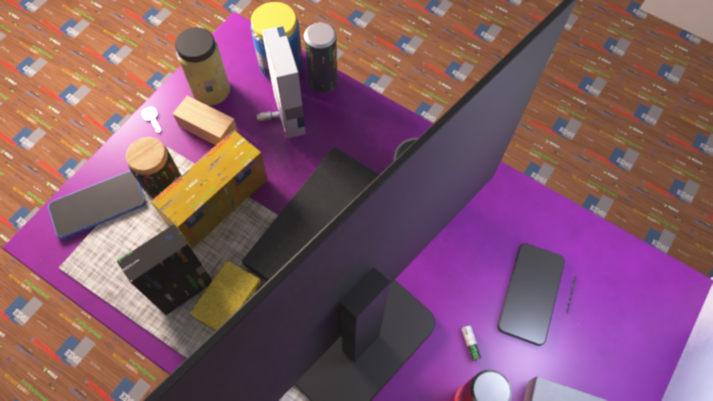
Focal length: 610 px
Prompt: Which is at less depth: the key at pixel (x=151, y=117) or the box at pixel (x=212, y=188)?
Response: The box.

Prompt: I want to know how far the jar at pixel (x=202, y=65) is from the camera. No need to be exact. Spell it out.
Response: Nine hundred ninety-five millimetres.

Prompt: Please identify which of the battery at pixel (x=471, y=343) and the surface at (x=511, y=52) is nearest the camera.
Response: The surface at (x=511, y=52).

